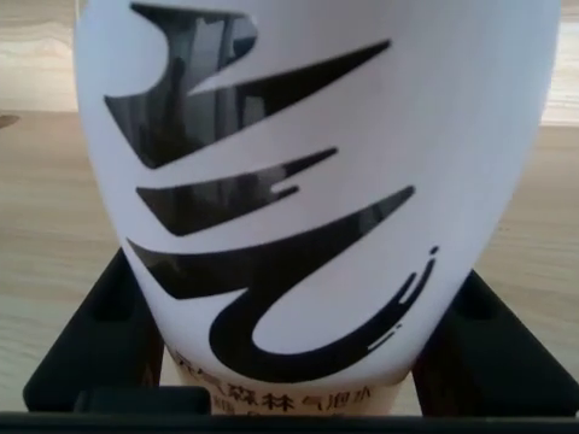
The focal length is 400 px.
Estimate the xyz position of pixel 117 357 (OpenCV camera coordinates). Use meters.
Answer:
(-0.032, 0.026, 0.069)

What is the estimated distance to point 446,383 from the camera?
82mm

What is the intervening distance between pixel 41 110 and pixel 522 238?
527mm

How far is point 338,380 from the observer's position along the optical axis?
75mm

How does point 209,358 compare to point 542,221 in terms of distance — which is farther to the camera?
point 542,221

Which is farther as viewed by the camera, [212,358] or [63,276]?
[63,276]

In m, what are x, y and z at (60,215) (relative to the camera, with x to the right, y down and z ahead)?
(-0.174, -0.001, 0.283)

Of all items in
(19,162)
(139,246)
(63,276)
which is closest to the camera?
(139,246)

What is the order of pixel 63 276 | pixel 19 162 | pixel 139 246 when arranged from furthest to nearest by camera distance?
pixel 19 162 > pixel 63 276 > pixel 139 246

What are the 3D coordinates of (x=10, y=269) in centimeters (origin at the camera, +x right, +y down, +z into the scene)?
(-18.1, 3.4, 23.8)

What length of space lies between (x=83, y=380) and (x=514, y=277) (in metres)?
0.235

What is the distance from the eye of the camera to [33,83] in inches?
17.84

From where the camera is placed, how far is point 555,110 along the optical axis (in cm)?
37.5

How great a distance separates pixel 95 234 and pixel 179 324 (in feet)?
0.732

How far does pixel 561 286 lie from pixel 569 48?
0.742 feet

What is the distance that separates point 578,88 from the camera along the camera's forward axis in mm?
360

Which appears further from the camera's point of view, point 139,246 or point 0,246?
point 0,246

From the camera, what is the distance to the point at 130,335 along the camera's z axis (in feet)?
0.244

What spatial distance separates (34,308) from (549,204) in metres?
0.338

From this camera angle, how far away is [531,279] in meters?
0.233

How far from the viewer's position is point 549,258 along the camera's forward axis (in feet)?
0.804

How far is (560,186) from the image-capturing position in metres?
0.304

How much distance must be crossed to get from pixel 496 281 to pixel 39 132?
457 millimetres
